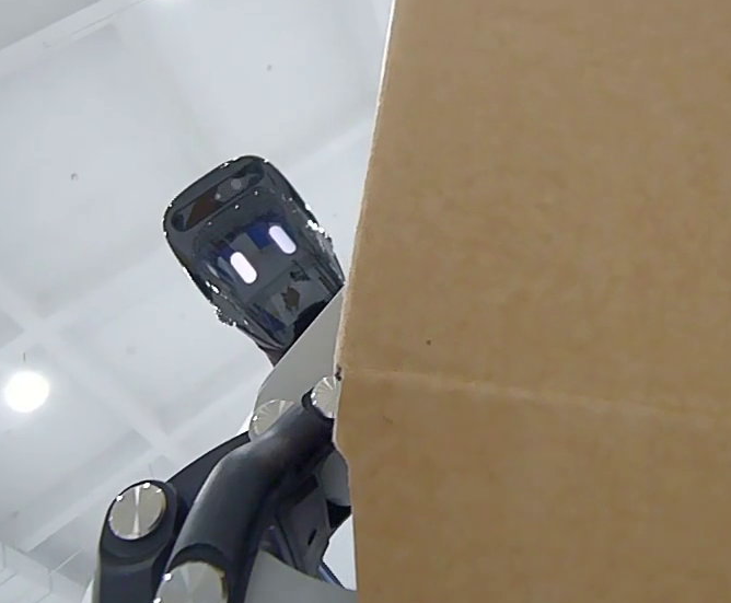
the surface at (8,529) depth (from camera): 4.88 metres
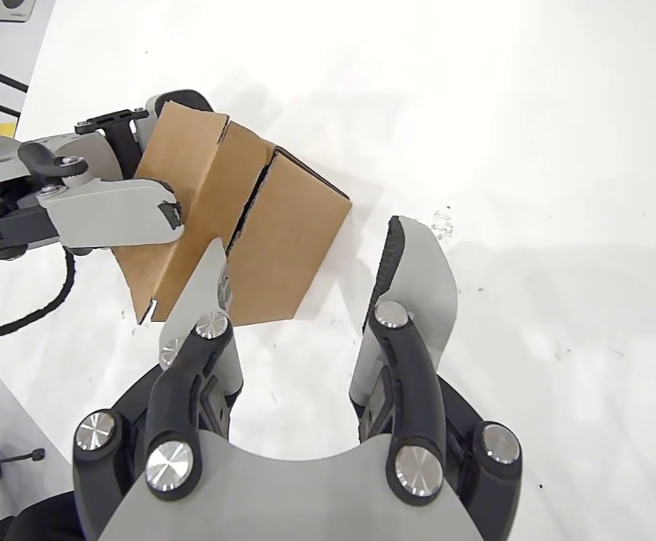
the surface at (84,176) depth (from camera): 0.11 metres
